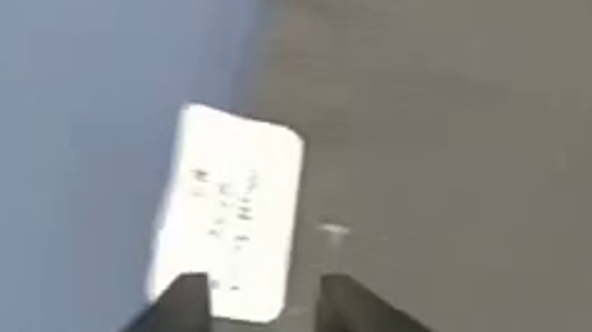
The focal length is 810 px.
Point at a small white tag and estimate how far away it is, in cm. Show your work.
Position in the image: (226, 230)
Edges: (162, 203), (293, 225)
Apparent size = √((293 - 162)² + (225 - 203)²) = 133 px
Physical size ≈ 3.4 cm
Distance from the camera = focal length × physical size / apparent size = 810 × 3.4 / 133 = 20.7 cm
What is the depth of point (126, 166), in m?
0.218
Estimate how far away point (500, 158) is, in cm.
20.0
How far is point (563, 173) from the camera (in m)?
0.196
